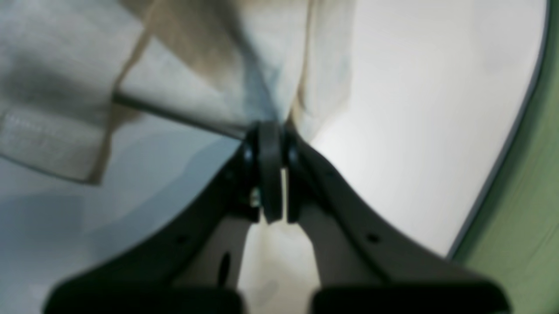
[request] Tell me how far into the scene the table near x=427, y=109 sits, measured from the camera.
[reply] Its depth is about 140 millimeters.
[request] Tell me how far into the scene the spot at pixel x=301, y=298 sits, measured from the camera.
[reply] Its depth is about 149 millimeters.
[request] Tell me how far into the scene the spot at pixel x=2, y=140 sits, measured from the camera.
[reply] Its depth is about 84 millimeters.
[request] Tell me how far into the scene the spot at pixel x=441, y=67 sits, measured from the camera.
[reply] Its depth is about 136 millimeters.
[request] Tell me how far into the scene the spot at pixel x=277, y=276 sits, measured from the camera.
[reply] Its depth is about 139 millimeters.
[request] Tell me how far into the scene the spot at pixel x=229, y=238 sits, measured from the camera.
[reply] Its depth is about 75 millimeters.
